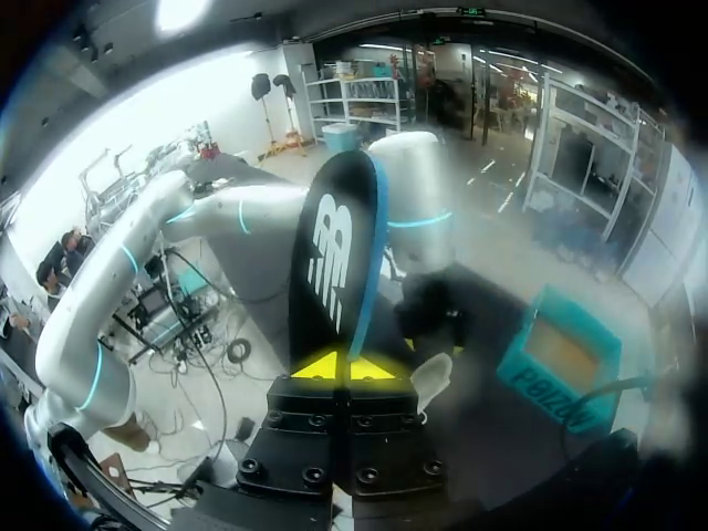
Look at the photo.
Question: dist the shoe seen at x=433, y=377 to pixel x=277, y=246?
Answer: around 0.83 meters

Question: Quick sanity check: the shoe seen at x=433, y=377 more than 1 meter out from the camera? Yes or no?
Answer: no

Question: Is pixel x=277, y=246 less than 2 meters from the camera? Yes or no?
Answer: yes

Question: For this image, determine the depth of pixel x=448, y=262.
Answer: around 0.31 meters

